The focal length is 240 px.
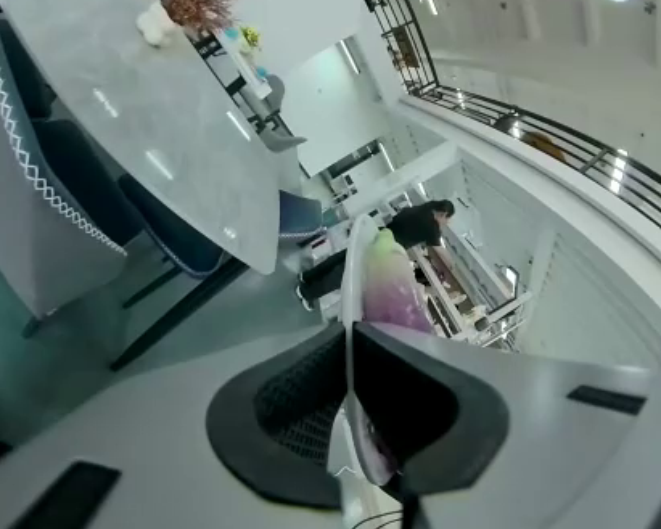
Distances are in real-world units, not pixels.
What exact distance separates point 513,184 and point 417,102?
112.34 inches

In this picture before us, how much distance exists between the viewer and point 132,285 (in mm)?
904

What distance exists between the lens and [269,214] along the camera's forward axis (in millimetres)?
654

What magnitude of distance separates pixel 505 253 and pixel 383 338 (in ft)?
13.91

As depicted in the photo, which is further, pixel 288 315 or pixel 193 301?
pixel 288 315

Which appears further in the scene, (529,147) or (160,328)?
(529,147)

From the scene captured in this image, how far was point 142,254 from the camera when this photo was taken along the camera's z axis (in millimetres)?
1002

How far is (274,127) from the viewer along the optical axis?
193.6cm

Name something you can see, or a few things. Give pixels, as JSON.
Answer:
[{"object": "table", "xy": [102, 23]}, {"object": "railed balcony", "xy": [599, 171]}, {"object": "eggplant", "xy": [390, 280]}, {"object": "thin plate", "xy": [349, 267]}]

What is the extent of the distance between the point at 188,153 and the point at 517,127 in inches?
166.99

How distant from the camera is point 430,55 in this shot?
359.6cm

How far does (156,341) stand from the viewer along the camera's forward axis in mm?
662

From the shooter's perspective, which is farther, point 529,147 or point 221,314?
point 529,147

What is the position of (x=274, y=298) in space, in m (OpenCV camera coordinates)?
(-0.476, 0.294, 2.094)

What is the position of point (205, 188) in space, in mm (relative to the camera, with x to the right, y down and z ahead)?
(-244, -136, 426)

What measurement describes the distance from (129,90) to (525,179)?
301.5 centimetres

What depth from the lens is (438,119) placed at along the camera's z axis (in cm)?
327.0

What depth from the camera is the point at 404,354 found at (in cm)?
8.0
